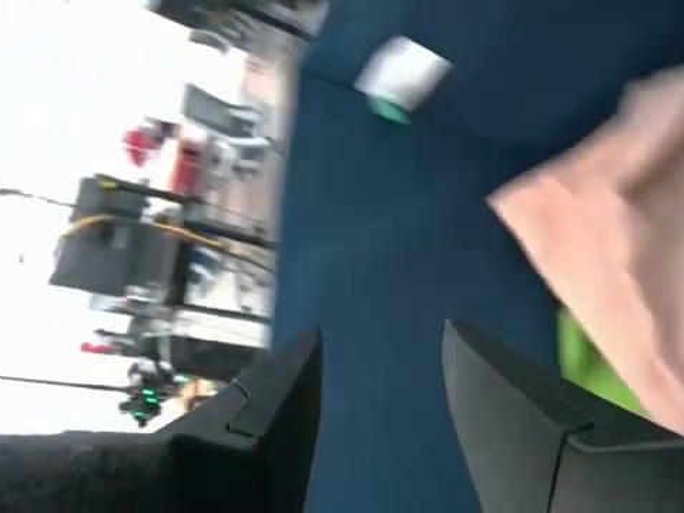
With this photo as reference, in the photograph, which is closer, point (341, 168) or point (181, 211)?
point (341, 168)

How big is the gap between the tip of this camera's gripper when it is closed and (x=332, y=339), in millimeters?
141

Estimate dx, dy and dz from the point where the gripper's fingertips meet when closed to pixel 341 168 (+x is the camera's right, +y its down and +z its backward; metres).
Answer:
(-0.012, -0.077, -0.192)

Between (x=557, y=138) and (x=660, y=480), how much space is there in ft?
1.15

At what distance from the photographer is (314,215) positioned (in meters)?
0.28

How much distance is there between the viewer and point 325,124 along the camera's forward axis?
313 mm

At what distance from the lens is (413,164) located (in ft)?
1.06

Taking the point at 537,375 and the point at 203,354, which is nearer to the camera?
the point at 537,375

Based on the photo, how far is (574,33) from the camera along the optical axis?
28.3 centimetres

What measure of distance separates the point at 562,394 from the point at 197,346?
1584 mm

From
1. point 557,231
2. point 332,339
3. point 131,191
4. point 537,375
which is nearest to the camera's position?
point 537,375

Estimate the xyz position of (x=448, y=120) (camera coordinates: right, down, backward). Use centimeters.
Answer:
(8.0, -10.3, -34.8)

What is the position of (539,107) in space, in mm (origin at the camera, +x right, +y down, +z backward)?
(142, -107, -329)

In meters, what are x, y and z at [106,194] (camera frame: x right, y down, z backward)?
(-1.239, -0.325, -2.430)

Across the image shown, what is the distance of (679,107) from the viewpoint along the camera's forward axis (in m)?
0.27

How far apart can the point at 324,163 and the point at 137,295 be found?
2.37 m

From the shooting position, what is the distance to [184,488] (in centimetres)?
3.5

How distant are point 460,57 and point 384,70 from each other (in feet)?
0.17

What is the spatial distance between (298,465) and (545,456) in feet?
0.12

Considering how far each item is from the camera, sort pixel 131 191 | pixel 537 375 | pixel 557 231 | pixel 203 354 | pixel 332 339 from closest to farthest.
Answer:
pixel 537 375
pixel 332 339
pixel 557 231
pixel 203 354
pixel 131 191

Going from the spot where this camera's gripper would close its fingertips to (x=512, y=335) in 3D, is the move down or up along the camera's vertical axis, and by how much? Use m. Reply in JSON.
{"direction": "down", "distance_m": 0.029}

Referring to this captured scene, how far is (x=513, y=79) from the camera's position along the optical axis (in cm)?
31.4

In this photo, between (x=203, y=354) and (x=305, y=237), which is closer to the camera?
(x=305, y=237)

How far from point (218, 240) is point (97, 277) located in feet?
2.26

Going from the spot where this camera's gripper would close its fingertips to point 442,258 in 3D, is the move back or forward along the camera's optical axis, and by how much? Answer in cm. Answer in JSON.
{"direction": "forward", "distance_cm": 18.3}

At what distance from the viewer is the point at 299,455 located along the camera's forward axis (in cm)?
7.4

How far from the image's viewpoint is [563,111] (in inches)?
12.92
